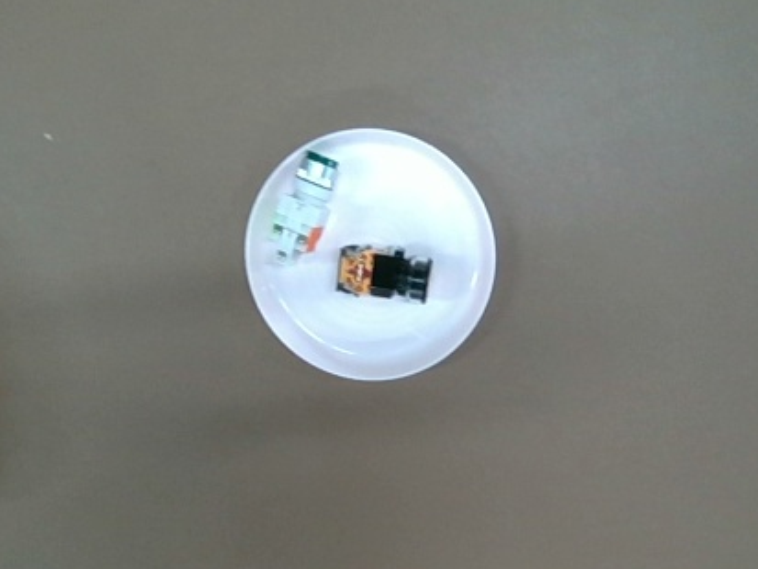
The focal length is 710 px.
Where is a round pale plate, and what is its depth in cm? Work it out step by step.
Pixel: (402, 195)
Endpoints: (369, 129), (369, 379)
Size in pixels = 379 − 129 = 250 px
Real size ≈ 18.4 cm
Depth = focal length × real size / size in pixels = 710 × 18.4 / 250 = 52.3 cm
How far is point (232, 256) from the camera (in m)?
0.543
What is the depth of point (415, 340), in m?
0.548
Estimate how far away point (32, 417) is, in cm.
58.2
